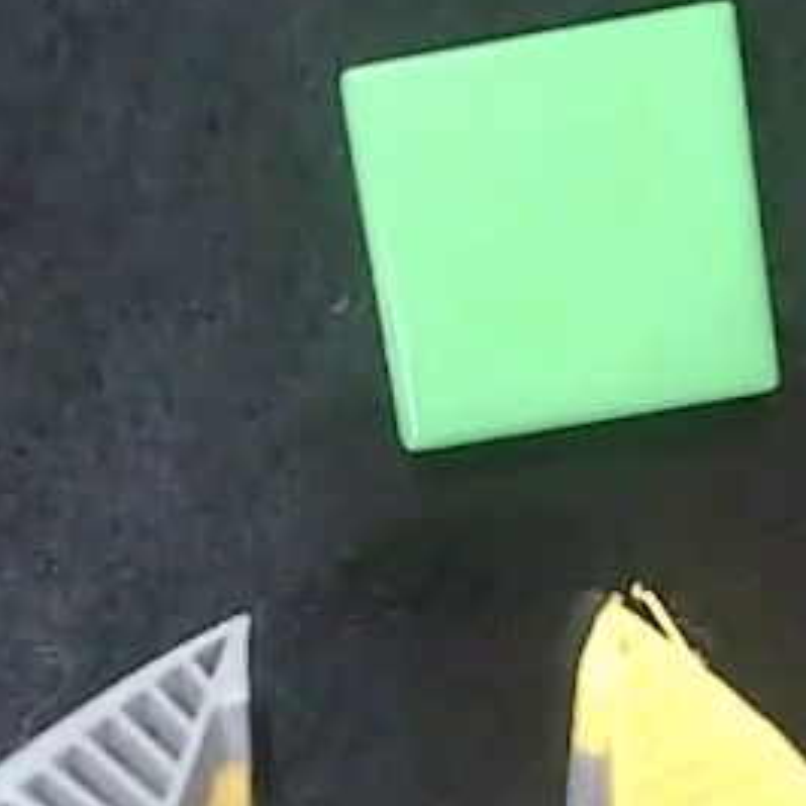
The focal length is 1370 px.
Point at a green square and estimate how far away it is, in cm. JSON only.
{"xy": [562, 225], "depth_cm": 12.3}
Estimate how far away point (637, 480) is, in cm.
13.8
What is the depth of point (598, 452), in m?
0.14
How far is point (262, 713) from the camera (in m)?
0.14
